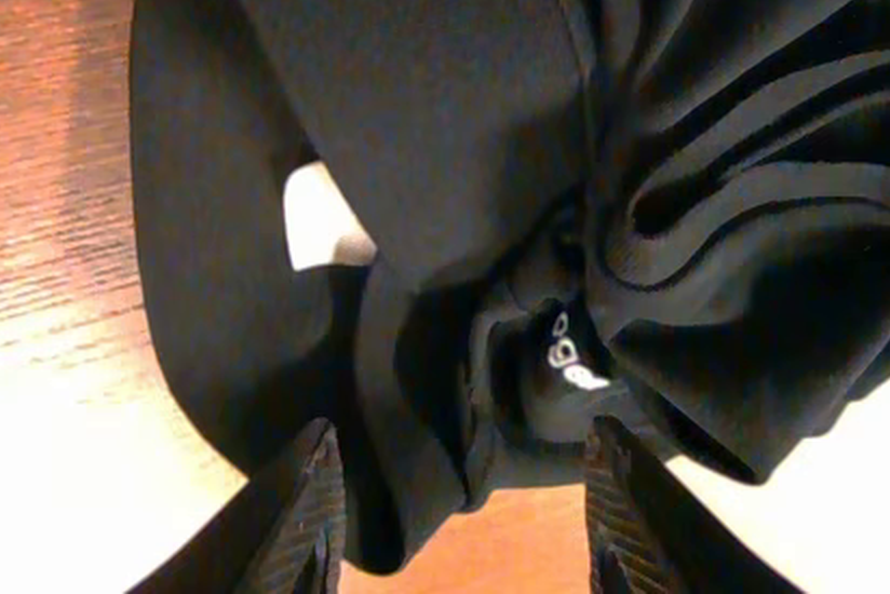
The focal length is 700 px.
The camera is separated from the black fabric at (718, 98) by 6.2 inches.
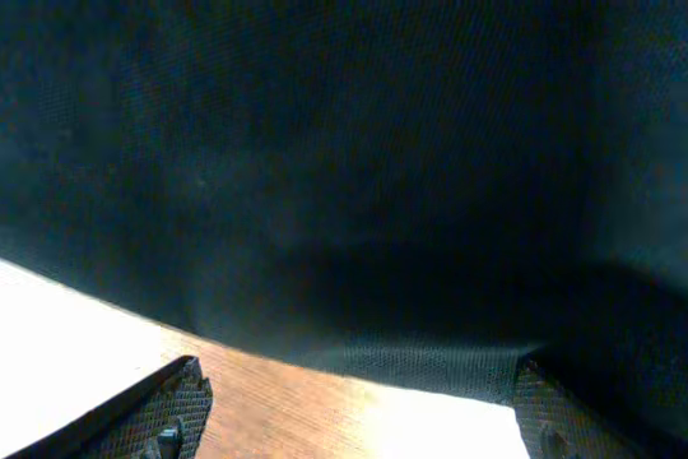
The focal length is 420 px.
The camera is separated from the black fabric at (408, 190) by 3.5 inches.
